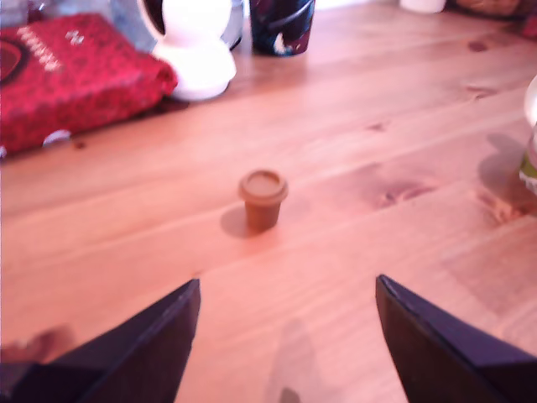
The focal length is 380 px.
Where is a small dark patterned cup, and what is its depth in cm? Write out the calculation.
Location: (281, 25)
Edge pixels: (252, 28), (310, 28)
Size in the image = 310 − 252 = 58 px
Physical size ≈ 6.8 cm
Distance from the camera = focal length × physical size ÷ size in the image = 380 × 6.8 ÷ 58 = 44.6 cm
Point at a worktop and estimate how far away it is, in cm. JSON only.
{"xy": [394, 126], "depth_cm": 34.5}
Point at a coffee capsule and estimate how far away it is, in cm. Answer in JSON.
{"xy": [262, 198], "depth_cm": 22.2}
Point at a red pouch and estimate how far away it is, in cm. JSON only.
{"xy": [71, 75], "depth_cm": 29.6}
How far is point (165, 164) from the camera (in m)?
0.293
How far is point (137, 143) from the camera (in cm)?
31.1
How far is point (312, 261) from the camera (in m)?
0.227
